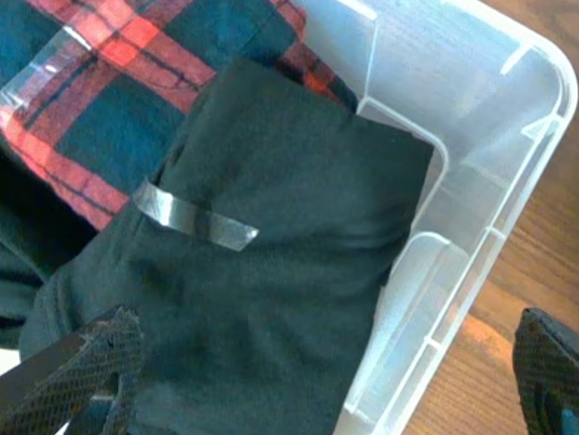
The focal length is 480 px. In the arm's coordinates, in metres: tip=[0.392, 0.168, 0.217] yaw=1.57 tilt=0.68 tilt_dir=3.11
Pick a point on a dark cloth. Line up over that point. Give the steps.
Dark cloth: at (257, 314)
Spot straight below the gripper: (319, 319)
Gap right in the picture ~ -0.026 m
Gap up in the picture ~ 0.002 m
Picture right, in the arm's axes = (cos(yaw), sin(yaw)) = (cos(1.57), sin(1.57)) = (0.001, 1.000)
Picture up, in the arm's axes = (-sin(yaw), cos(yaw)) = (-1.000, 0.001)
Move = gap right * picture right + gap up * picture up = -0.026 * (0.001, 1.000) + 0.002 * (-1.000, 0.001) = (-0.002, -0.026) m
Goal = tip + move = (0.392, 0.168) + (-0.002, -0.026) = (0.390, 0.142) m
Length of the move = sqrt((-0.002)**2 + (-0.026)**2) = 0.026 m
Lined up to begin with (within 0.02 m)? 0.026 >= 0.02, so no
